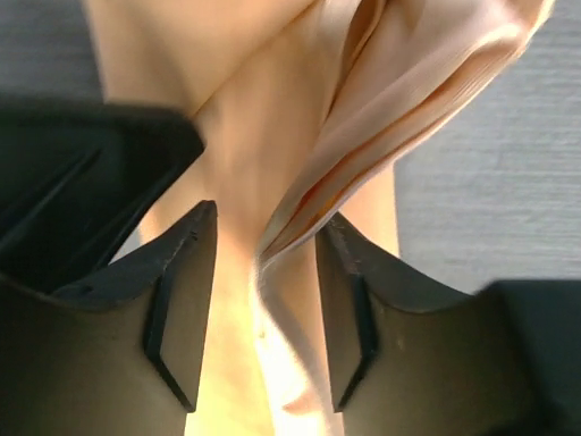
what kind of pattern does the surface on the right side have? it has faint streaky lines, a bit like wood grain.
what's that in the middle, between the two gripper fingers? a folded piece of peach-coloured fabric
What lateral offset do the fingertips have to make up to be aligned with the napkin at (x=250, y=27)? 0.004 m left.
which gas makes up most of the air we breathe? nitrogen
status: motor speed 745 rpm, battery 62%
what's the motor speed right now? the motor speed is 745 rpm.
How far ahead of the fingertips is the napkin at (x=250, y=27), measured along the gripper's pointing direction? Approximately 0.035 m.
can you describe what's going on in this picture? two dark gripper fingers reach in from the bottom, around a bunched-up fold of soft peach fabric. the fabric lies over a grey, streaky surface, and a blurry black shape sticks in from the left.
